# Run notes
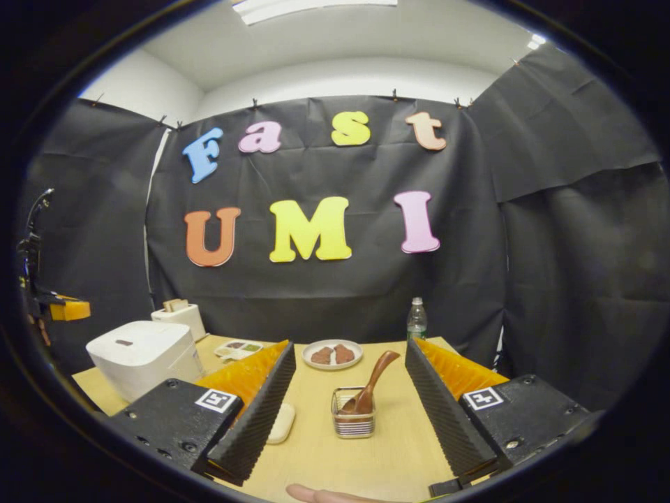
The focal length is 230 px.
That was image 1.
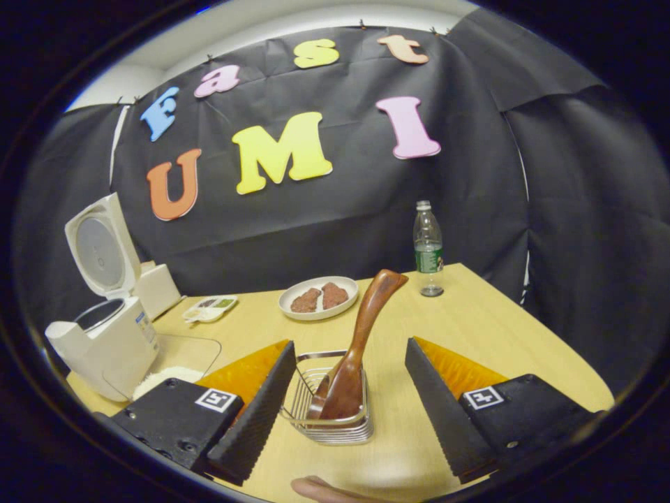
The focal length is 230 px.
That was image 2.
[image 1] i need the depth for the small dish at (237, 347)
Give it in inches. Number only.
28.4
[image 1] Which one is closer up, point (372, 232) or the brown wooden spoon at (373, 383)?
brown wooden spoon at (373, 383)
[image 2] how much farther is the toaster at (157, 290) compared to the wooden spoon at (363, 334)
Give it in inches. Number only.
15.9
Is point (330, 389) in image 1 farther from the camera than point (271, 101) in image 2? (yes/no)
No.
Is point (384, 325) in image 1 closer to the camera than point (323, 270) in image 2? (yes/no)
No.
